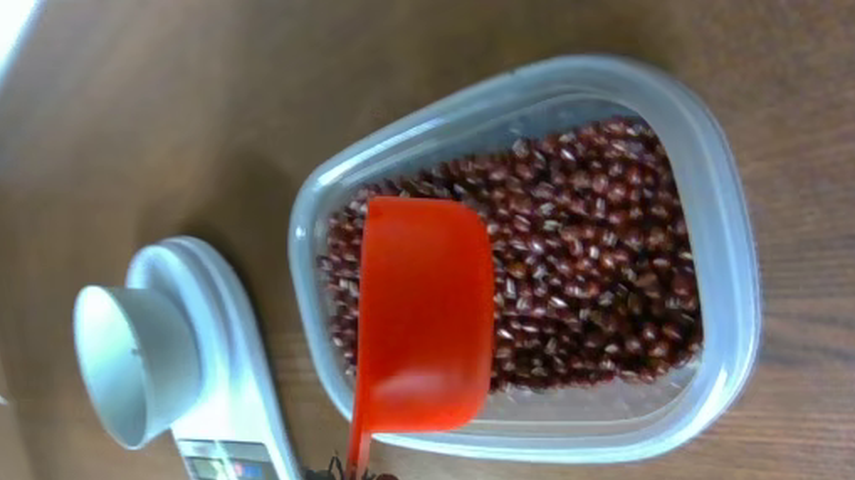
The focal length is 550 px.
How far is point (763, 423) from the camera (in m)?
0.192
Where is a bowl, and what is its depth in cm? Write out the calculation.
Position in the image: (158, 363)
Opposite edges: (114, 287), (162, 431)
Span in pixels = sqrt((162 - 114)**2 + (431 - 287)**2) = 152 px
Actual span ~ 10.2 cm
Depth = focal length * actual span / span in pixels = 550 * 10.2 / 152 = 36.9 cm
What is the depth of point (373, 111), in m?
0.287
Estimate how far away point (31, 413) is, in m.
0.947
